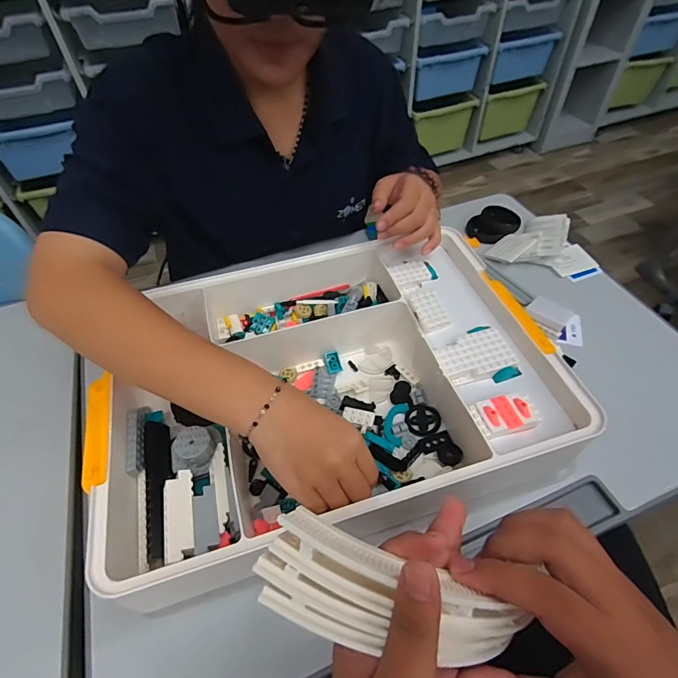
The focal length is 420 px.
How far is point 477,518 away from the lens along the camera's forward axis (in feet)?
1.331

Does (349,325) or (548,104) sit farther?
(548,104)

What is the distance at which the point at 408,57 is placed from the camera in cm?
137.1

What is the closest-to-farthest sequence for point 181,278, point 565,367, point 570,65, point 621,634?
point 621,634, point 565,367, point 181,278, point 570,65

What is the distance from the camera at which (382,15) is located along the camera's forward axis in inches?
50.48

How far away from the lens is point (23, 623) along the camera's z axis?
0.359 meters

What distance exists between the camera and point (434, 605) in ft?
0.641

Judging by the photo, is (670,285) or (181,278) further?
(670,285)

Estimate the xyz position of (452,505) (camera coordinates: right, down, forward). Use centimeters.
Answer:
(6.5, 9.5, 24.1)

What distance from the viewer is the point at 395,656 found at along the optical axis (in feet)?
0.639

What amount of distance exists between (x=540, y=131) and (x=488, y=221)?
142.5cm

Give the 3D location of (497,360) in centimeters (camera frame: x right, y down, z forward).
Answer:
(15.7, 2.1, 41.7)

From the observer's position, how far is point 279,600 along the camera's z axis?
8.40 inches

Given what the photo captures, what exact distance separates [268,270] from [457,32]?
4.516 ft

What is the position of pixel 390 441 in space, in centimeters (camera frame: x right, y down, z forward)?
(5.1, 10.2, 41.8)

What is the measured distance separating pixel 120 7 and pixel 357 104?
37.22 inches

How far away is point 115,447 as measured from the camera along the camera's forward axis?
364 millimetres

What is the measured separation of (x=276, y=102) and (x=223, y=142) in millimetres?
81

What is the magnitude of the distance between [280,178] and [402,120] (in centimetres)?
22.3

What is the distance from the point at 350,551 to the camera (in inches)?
8.73

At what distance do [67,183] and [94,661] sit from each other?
0.414m

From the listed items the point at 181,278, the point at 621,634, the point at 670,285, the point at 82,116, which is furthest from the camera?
the point at 670,285

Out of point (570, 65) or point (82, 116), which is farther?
point (570, 65)
